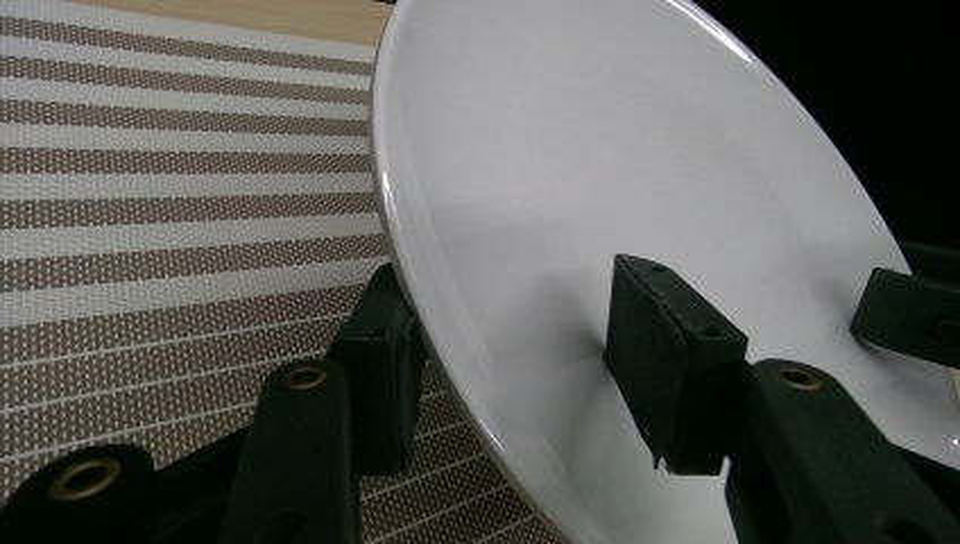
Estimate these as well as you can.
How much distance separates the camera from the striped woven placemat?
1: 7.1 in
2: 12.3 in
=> 1: 7.1 in
